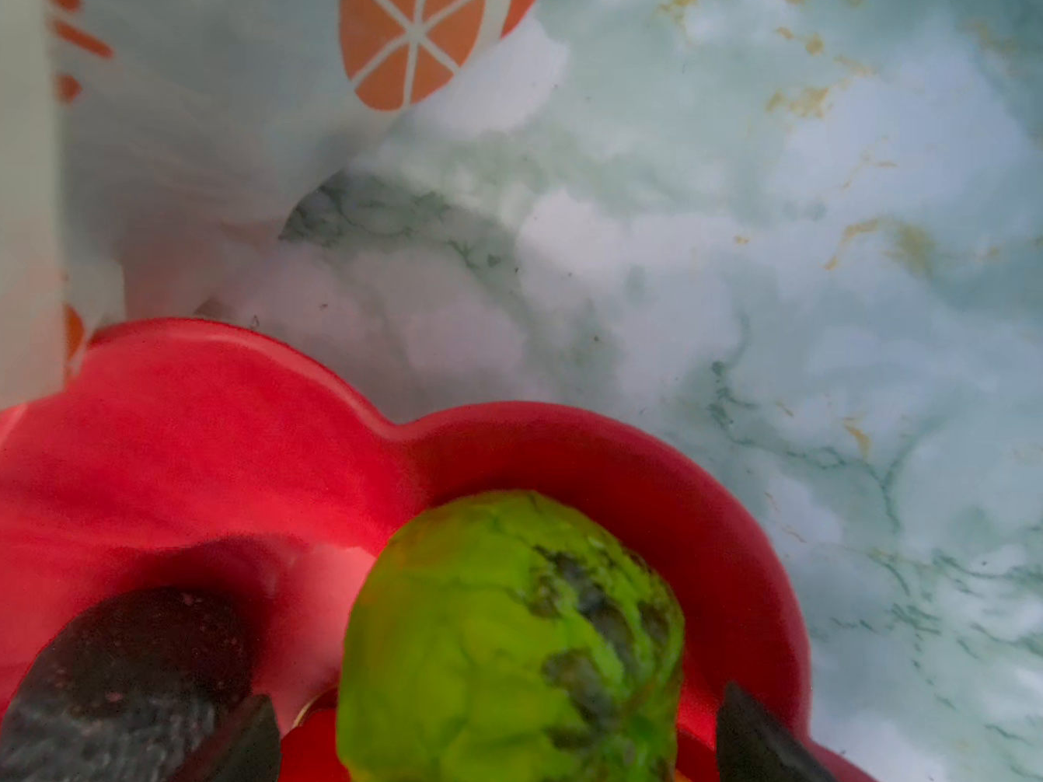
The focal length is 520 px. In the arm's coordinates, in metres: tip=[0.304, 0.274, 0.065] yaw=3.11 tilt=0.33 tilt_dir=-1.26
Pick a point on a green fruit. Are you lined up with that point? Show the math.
Green fruit: at (517, 635)
Where the gripper would land: (487, 720)
Gap right in the picture ≈ 0.006 m
Gap up in the picture ≈ 0.024 m
Picture right, in the arm's axes = (cos(yaw), sin(yaw)) = (cos(3.11), sin(3.11)) = (-1.000, 0.032)
Picture up, in the arm's axes = (-sin(yaw), cos(yaw)) = (-0.032, -1.000)
Move = gap right × picture right + gap up × picture up = 0.006 × (-1.000, 0.032) + 0.024 × (-0.032, -1.000) = (-0.007, -0.024) m
Goal = tip + move = (0.304, 0.274) + (-0.007, -0.024) = (0.297, 0.250) m
Length of the move = √((-0.007)² + (-0.024)²) = 0.025 m
Lined up (within 0.02 m)? 0.025 ≥ 0.02, so no
